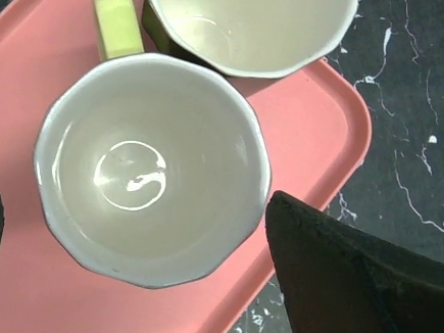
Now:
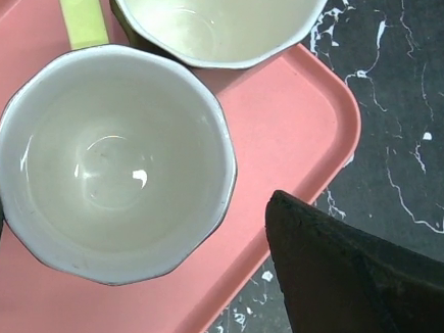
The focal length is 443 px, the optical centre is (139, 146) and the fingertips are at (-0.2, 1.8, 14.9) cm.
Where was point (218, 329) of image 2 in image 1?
[237, 331]
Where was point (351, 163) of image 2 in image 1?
[362, 166]
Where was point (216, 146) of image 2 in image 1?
[250, 153]
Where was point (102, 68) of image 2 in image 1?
[140, 76]
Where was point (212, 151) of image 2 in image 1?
[245, 158]
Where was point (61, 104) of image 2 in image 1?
[96, 111]
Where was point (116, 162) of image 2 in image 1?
[136, 168]
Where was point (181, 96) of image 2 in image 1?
[217, 104]
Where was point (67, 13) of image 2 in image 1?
[103, 21]
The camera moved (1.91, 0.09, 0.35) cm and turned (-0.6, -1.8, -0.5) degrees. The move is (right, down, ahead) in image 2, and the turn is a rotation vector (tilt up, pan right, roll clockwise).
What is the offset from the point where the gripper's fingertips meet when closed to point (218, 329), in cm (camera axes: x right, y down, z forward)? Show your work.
Match in image 1: (237, 331)
Lens distortion: small
Without the rotation = (237, 331) rotated by (0.6, 1.8, 0.5) degrees = (250, 328)
Parallax in x = 250 − 218 = 32 px
Pixels from centre = 250 − 139 = 111 px
Depth = (focal length × move right − pixels from centre × move ahead) / parallax = (443 × 1.91 − 111 × 0.35) / 32 = (846.13 − 38.85) / 32 = 807.28 / 32 = 25.2 cm
Right of the camera = (x − centre x) × depth / focal length = (218 − 139) × 25.2 / 443 = 4.5 cm
Down from the camera = (y − centre y) × depth / focal length = (329 − 146) × 25.2 / 443 = 10.4 cm
Offset = (right, down, depth) − fingertips = (4.5, 10.4, 25.2) − (-0.2, 1.8, 14.9) = (4.7, 8.6, 10.3) cm
Between the fingers? no
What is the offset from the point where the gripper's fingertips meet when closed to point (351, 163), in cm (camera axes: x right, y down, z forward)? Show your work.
Match in image 1: (362, 166)
Lens distortion: small
Without the rotation = (362, 166) rotated by (0.6, 1.8, 0.5) degrees = (379, 164)
Parallax in x = 379 − 351 = 28 px
Pixels from centre = 379 − 139 = 240 px
Depth = (focal length × move right − pixels from centre × move ahead) / parallax = (443 × 1.91 − 240 × 0.35) / 28 = (846.13 − 84) / 28 = 762.13 / 28 = 27.2 cm
Right of the camera = (x − centre x) × depth / focal length = (351 − 139) × 27.2 / 443 = 13.0 cm
Down from the camera = (y − centre y) × depth / focal length = (163 − 146) × 27.2 / 443 = 1.0 cm
Offset = (right, down, depth) − fingertips = (13.0, 1.0, 27.2) − (-0.2, 1.8, 14.9) = (13.2, -0.8, 12.3) cm
Between the fingers? no
